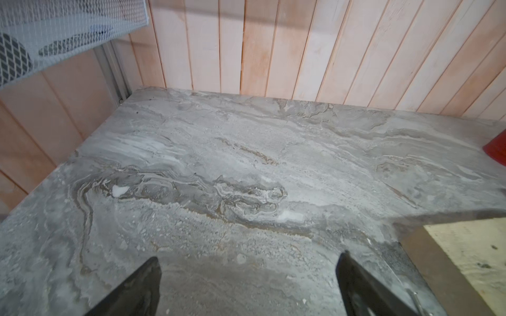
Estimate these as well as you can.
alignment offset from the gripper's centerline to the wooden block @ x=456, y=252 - 20.7 cm to the right, 6.7 cm down.
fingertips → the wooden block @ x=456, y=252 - 22.5 cm.
